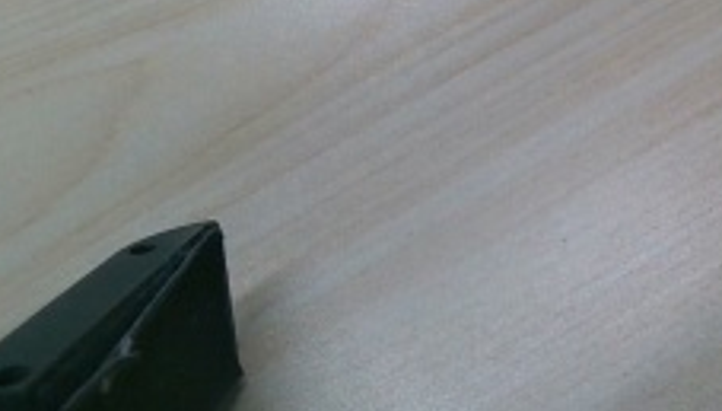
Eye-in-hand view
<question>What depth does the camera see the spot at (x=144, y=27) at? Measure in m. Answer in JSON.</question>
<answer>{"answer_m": 0.14}</answer>
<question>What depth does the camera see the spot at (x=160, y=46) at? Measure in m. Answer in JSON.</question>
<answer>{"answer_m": 0.13}</answer>
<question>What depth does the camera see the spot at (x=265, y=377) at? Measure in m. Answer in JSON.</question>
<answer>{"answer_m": 0.10}</answer>
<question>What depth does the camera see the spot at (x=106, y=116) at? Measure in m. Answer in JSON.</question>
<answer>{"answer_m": 0.13}</answer>
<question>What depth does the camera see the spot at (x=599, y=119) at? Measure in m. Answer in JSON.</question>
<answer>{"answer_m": 0.11}</answer>
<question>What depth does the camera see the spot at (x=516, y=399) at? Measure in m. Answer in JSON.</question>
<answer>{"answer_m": 0.09}</answer>
